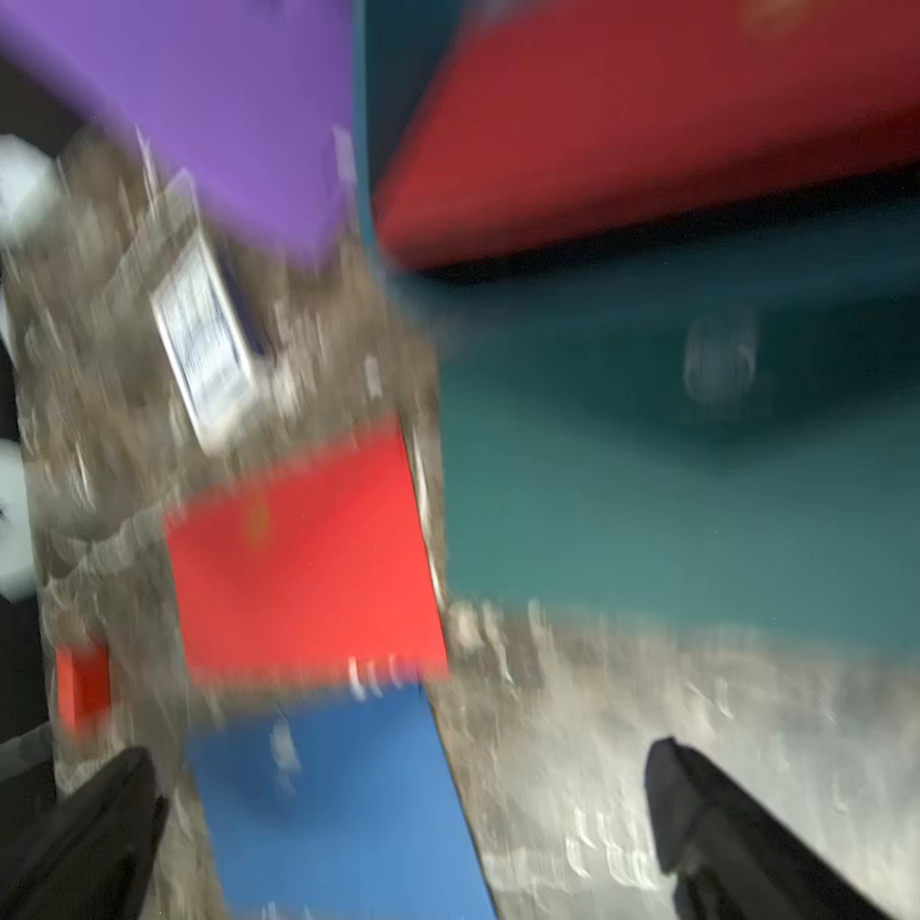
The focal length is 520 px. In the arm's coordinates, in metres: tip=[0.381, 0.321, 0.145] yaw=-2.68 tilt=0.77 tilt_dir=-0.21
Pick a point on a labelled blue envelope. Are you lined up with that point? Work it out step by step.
Labelled blue envelope: pixel (340, 835)
Where the gripper would land if it went straight down: (608, 613)
Error right in the image ~ -0.141 m
Error up in the image ~ -0.138 m
Image right, in the arm's axes = (cos(yaw), sin(yaw)) = (cos(-2.68), sin(-2.68)) = (-0.895, -0.445)
Image up, in the arm's axes = (-sin(yaw), cos(yaw)) = (0.445, -0.895)
Move = error right * image right + error up * image up = -0.141 * (-0.895, -0.445) + (-0.138) * (0.445, -0.895) = (0.065, 0.186) m
New position = tip + move = (0.381, 0.321) + (0.065, 0.186) = (0.446, 0.507) m
Distance to move = sqrt(0.065**2 + 0.186**2) = 0.197 m
Lined up (within 0.02 m)? 0.197 >= 0.02, so no
